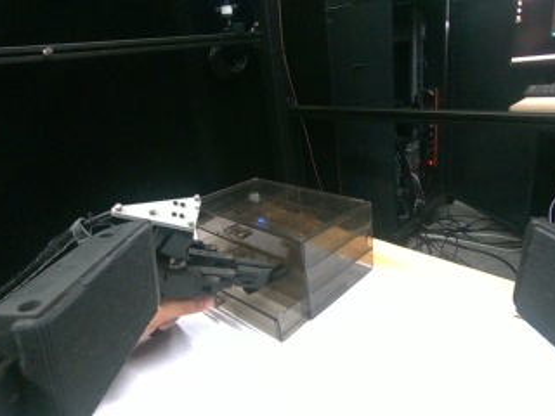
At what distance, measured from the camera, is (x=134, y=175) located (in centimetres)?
120.5

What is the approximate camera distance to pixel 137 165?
3.963 feet

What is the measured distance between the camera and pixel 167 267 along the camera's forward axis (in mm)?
365

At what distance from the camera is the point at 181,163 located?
1.30 meters

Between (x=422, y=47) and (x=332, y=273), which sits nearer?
(x=332, y=273)

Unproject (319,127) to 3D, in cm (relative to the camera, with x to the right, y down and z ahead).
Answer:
(17.5, -32.9, 153.3)

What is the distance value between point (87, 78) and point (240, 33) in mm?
514

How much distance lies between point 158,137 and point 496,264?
1.44 meters

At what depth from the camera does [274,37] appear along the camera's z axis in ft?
4.31

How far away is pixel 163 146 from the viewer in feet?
4.11

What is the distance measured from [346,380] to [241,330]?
13.6 cm

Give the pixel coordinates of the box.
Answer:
(307, 226)

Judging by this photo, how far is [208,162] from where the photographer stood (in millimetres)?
1376

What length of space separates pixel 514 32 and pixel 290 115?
86.7 cm

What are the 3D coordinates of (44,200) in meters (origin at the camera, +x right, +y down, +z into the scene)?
(-0.641, -0.021, 1.058)

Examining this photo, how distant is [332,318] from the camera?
1.429 feet

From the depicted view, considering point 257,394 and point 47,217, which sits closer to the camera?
point 257,394

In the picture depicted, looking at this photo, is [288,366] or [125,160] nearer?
[288,366]
